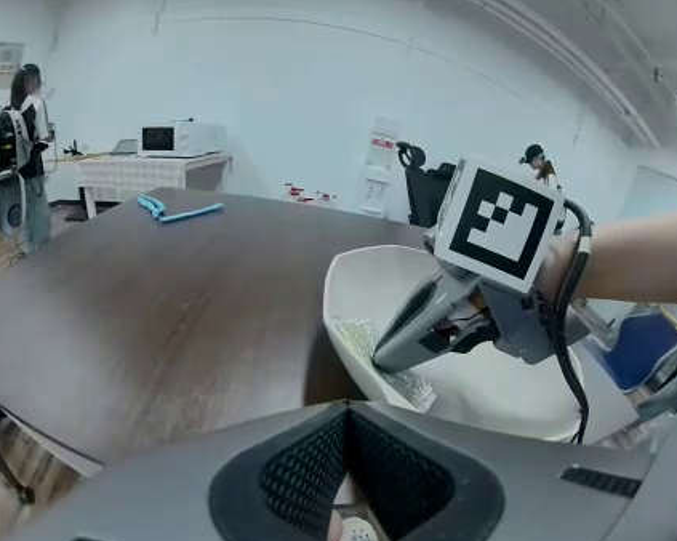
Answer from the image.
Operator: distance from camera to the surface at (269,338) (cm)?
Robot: approximately 28.5 cm
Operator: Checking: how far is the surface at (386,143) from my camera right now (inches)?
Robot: approximately 92.0 in
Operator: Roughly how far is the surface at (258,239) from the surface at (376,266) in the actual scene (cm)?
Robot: approximately 30.0 cm
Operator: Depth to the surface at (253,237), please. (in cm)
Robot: approximately 52.3 cm
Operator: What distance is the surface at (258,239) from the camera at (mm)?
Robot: approximately 525 mm
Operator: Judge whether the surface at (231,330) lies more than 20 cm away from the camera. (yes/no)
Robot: yes
